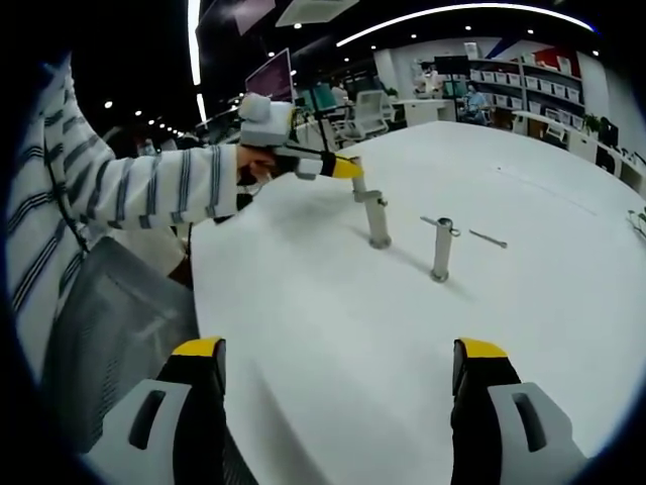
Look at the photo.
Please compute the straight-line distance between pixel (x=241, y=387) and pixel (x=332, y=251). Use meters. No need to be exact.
Somewhere around 0.18 meters.
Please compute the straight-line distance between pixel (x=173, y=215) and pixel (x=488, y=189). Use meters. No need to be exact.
Somewhere around 0.50 meters.
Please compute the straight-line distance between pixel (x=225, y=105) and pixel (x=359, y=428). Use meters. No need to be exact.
Somewhere around 5.83 meters.
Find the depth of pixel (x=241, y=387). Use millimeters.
About 145 millimeters from the camera.
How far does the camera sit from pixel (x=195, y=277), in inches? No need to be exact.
Estimated at 12 inches.
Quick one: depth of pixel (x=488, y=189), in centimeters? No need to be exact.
I'd estimate 29 centimeters.
